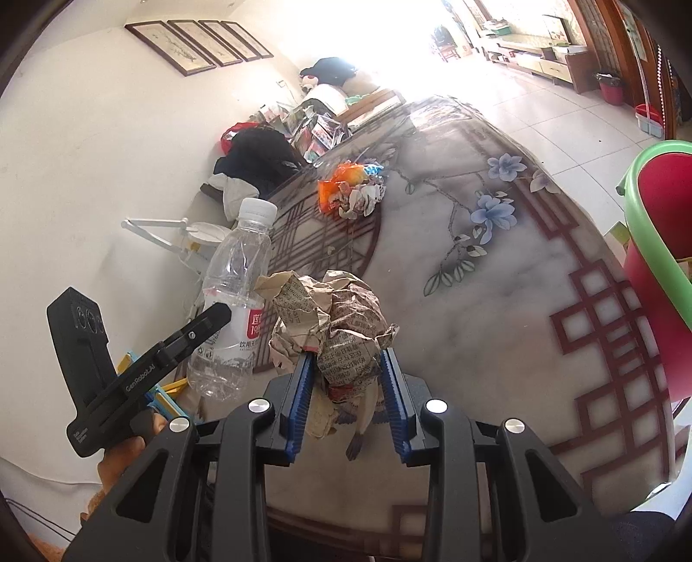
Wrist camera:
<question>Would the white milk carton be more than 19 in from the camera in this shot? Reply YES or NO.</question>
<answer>I don't see the white milk carton anywhere in the frame.</answer>
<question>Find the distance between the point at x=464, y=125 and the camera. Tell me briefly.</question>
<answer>The distance from the camera to the point at x=464, y=125 is 14.9 in.</answer>
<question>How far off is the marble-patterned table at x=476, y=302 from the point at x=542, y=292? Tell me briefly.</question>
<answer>The point at x=542, y=292 and the marble-patterned table at x=476, y=302 sit about 2.5 in from each other.</answer>
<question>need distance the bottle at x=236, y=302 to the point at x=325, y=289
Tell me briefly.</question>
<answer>The bottle at x=236, y=302 and the point at x=325, y=289 sit about 4.5 in from each other.</answer>
